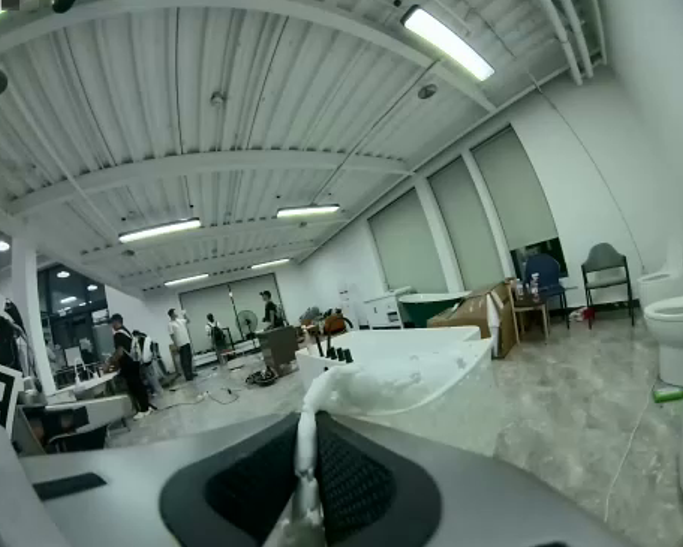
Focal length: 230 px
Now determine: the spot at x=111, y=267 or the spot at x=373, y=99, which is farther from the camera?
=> The spot at x=111, y=267
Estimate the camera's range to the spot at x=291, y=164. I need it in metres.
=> About 2.70 meters
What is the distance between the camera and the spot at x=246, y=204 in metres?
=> About 3.61 meters
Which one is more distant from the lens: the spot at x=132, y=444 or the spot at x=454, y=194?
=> The spot at x=454, y=194
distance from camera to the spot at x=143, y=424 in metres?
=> About 1.96 meters
